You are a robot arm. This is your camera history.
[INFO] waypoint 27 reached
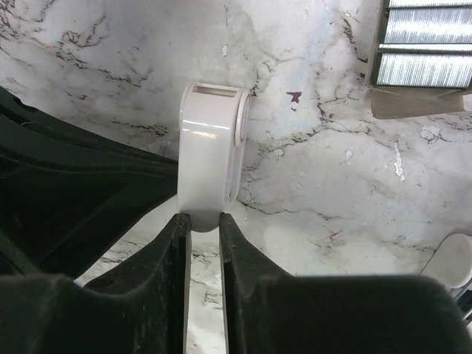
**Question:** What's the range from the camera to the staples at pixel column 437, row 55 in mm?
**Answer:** 128 mm

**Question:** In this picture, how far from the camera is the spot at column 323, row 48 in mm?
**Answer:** 139 mm

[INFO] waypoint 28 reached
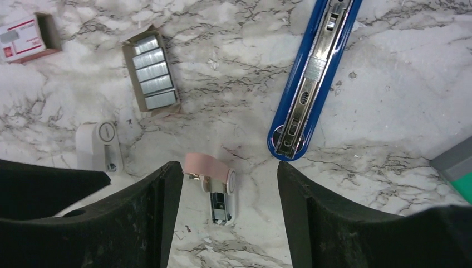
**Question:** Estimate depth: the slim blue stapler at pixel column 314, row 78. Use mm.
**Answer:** 177 mm

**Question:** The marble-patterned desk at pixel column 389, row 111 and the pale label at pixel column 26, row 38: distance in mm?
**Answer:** 363 mm

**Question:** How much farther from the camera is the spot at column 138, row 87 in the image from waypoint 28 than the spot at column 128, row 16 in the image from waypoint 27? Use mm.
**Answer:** 98 mm

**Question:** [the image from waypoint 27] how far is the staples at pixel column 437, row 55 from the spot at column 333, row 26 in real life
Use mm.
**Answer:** 41 mm

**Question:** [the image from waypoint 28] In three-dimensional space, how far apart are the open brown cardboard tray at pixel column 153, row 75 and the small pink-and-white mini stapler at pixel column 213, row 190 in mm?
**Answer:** 126 mm

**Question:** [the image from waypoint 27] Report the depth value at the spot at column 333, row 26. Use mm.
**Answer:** 135 mm

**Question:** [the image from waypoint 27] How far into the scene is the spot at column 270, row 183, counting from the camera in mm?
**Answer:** 170 mm

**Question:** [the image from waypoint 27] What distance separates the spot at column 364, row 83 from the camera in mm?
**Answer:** 141 mm

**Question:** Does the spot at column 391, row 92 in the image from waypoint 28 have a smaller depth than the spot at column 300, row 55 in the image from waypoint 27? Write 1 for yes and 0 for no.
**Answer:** 0

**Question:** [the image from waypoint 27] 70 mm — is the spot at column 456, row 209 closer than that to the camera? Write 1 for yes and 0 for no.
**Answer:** 0

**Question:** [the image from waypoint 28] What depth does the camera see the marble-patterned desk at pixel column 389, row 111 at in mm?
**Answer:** 195 mm

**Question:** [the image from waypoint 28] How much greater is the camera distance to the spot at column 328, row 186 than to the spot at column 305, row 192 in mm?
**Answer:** 129 mm

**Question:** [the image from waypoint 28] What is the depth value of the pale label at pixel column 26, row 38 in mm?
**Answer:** 255 mm

